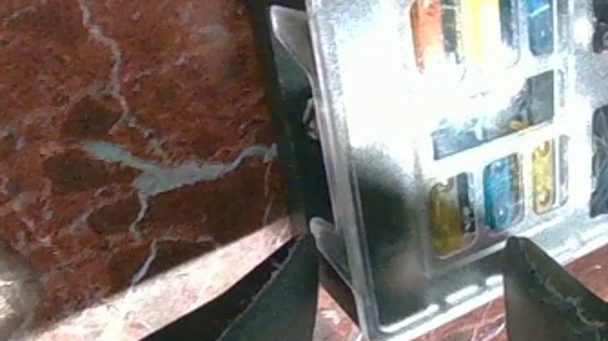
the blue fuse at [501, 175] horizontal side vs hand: Right.
